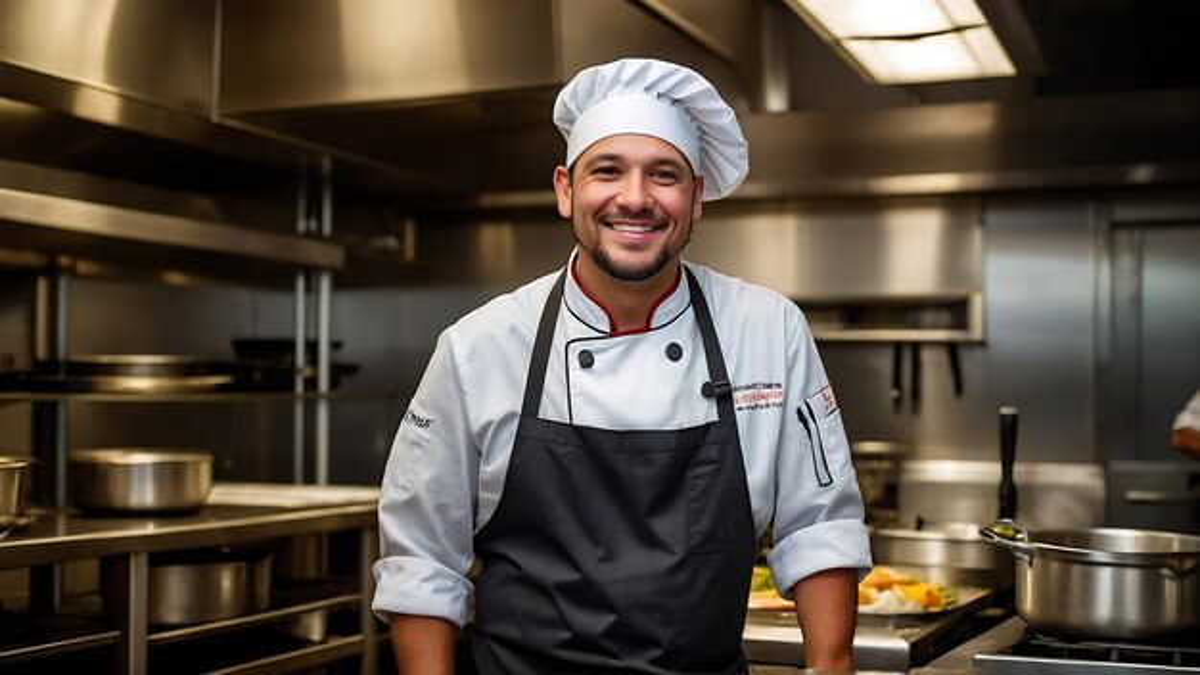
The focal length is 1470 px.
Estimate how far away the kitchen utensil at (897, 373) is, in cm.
487.9
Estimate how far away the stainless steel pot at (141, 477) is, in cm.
335.9
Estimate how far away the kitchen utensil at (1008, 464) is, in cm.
314.5
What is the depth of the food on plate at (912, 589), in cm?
277.5
